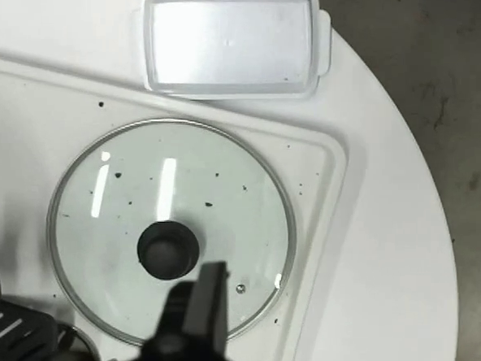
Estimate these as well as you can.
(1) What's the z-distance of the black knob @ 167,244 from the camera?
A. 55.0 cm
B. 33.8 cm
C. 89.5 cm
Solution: A.
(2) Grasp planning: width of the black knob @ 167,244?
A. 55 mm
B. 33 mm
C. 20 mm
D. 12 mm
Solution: A.
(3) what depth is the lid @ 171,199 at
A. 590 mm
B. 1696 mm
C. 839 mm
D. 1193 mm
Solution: A.
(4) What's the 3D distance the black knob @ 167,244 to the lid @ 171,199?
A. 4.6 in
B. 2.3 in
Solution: B.
